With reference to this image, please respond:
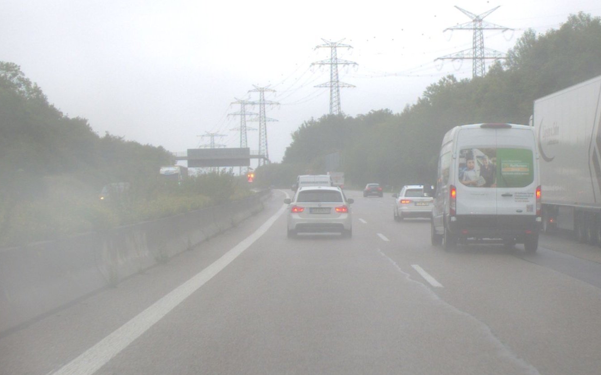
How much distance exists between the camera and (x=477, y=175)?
31.3 meters

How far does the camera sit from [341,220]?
1564 inches

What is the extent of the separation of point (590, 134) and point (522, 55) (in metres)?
2.16

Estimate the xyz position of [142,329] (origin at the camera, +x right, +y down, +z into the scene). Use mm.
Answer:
(-1632, 1466, 15991)

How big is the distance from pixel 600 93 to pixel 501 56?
221cm

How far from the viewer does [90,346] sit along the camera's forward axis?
1434cm

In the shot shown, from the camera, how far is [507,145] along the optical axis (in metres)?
31.2

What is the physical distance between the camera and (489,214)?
3122cm

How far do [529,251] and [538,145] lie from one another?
7.14ft

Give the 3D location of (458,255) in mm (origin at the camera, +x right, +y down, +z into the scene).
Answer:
(3218, 1381, 31342)

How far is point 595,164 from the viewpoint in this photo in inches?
1260

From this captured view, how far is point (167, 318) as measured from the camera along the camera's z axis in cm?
1729

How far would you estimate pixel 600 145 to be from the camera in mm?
31783

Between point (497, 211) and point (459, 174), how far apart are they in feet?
4.08

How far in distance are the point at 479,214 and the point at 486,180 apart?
709 millimetres

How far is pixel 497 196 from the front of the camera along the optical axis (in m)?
31.2

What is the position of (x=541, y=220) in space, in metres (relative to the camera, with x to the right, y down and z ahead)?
(4.92, 0.68, 31.32)

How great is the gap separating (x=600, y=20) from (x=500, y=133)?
126 inches
